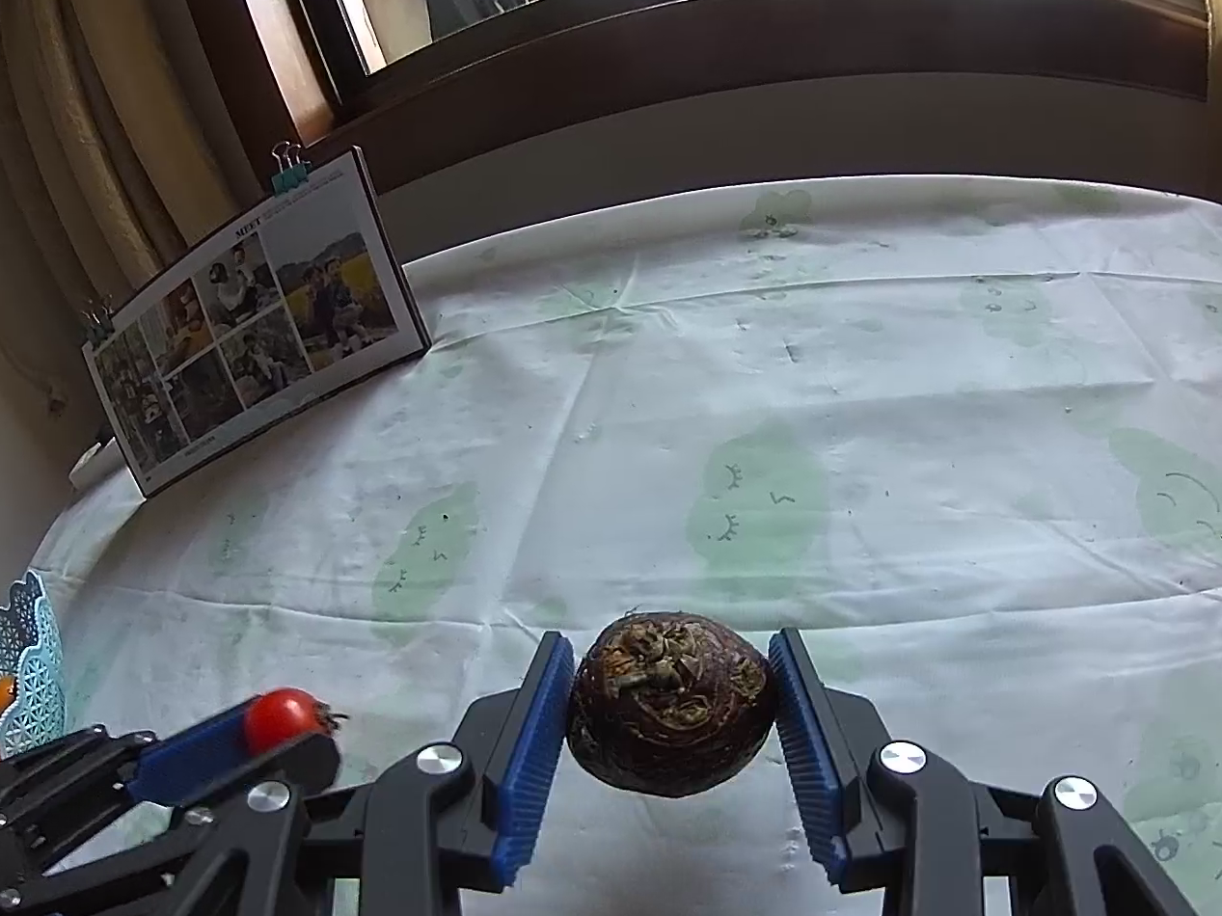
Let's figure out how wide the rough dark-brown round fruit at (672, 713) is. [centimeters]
3.9 centimeters
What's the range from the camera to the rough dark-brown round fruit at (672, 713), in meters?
0.101 meters
